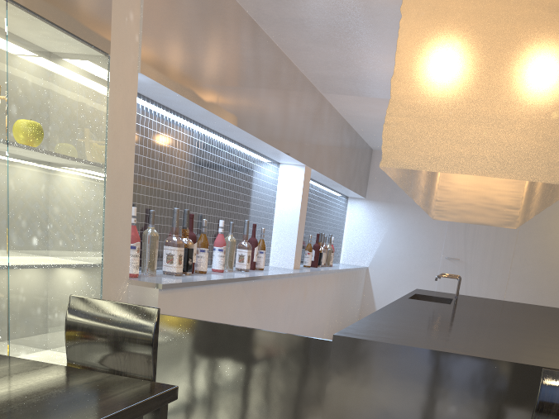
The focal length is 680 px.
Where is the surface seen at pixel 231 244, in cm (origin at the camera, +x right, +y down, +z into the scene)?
(-18, 13, 263)

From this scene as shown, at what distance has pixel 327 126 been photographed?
3.78 meters

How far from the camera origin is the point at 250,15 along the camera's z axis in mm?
2517

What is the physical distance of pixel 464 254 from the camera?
5.09 metres

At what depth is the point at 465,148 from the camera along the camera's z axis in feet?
5.34

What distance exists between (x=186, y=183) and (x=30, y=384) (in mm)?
1472

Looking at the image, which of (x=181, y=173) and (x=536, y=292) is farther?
(x=536, y=292)

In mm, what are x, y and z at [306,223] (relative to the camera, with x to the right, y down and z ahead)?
(155, 88, 4133)

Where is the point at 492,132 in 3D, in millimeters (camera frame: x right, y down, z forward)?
(463, -154, 1616)

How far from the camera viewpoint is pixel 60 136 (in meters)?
1.47

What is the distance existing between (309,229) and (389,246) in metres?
1.20

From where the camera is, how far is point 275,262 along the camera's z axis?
136 inches

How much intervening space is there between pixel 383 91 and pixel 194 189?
3.99 ft

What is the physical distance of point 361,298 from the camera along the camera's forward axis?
523 centimetres

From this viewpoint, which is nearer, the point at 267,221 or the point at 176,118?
the point at 176,118

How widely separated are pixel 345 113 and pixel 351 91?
577 millimetres

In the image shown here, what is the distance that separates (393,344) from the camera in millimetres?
1526

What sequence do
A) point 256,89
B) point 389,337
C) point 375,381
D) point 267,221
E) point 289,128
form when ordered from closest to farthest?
point 375,381, point 389,337, point 256,89, point 289,128, point 267,221

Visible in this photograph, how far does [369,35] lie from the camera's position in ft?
8.40

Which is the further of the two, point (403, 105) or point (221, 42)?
point (221, 42)

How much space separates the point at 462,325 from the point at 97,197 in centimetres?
118

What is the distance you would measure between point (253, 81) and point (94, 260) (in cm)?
118

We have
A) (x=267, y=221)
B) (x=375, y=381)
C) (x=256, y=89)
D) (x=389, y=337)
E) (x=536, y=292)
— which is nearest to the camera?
(x=375, y=381)
